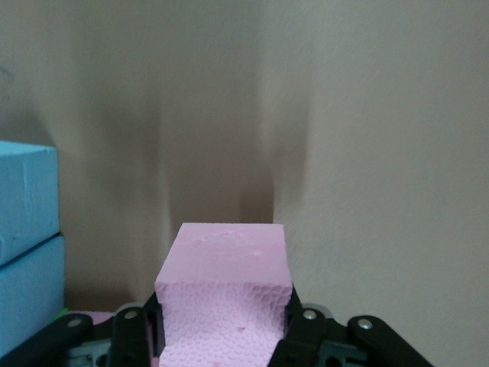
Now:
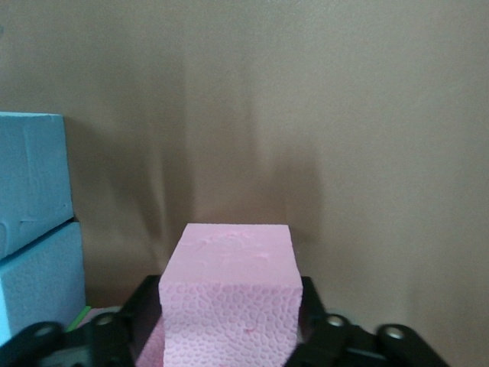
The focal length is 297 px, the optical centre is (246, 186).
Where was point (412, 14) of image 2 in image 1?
[344, 92]
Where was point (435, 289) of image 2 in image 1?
[361, 314]
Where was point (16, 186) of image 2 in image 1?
[13, 209]
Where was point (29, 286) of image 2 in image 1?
[16, 290]
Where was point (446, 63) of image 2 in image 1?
[371, 132]
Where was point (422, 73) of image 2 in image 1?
[351, 138]
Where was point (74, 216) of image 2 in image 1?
[59, 231]
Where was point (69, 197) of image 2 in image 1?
[56, 216]
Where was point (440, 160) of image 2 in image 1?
[366, 208]
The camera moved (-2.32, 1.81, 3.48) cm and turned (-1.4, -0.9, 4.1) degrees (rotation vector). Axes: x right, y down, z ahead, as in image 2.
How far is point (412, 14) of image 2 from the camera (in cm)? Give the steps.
Match in image 1: (344, 92)
Lens distortion: small
With the camera's turn undone = (344, 92) rotated by (1.4, 0.9, -4.1) degrees = (343, 76)
Parallax in x = 343 − 412 = -69 px
Pixels from centre = 343 − 246 = 97 px
Depth = (focal length × move right − pixels from centre × move ahead) ÷ parallax = (297 × (-2.32) − 97 × 3.48) ÷ (-69) = (-689.04 − 337.56) ÷ (-69) = -1026.6 ÷ (-69) = 14.9 cm
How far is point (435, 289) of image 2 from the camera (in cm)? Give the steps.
Match in image 1: (361, 314)
Lens distortion: small
With the camera's turn undone = (361, 314) rotated by (1.4, 0.9, -4.1) degrees = (374, 298)
Parallax in x = 374 − 435 = -61 px
Pixels from centre = 374 − 246 = 128 px
Depth = (focal length × move right − pixels from centre × move ahead) ÷ parallax = (297 × (-2.32) − 128 × 3.48) ÷ (-61) = (-689.04 − 445.44) ÷ (-61) = -1134.48 ÷ (-61) = 18.6 cm
